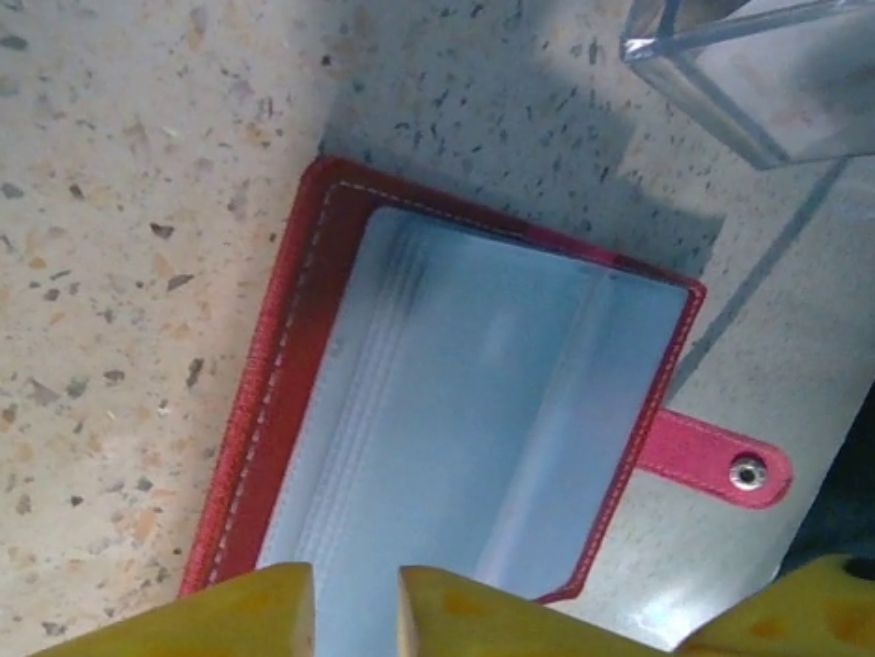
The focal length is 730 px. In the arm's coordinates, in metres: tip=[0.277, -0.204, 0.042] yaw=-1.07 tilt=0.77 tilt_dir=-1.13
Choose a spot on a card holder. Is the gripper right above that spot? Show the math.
Card holder: pixel (459, 366)
Spot straight below the gripper: (245, 510)
Gap right in the image ≈ 0.043 m
Gap up in the image ≈ 0.010 m
Image right, in the arm's axes = (cos(yaw), sin(yaw)) = (cos(-1.07), sin(-1.07)) = (0.480, -0.877)
Image up, in the arm's axes = (-sin(yaw), cos(yaw)) = (0.877, 0.480)
Move = gap right × image right + gap up × image up = 0.043 × (0.480, -0.877) + 0.010 × (0.877, 0.480) = (0.029, -0.033) m
New position = tip + move = (0.277, -0.204) + (0.029, -0.033) = (0.306, -0.237) m
Distance to move = √(0.029² + (-0.033)²) = 0.044 m
Lined up (within 0.02 m)? 0.044 ≥ 0.02, so no
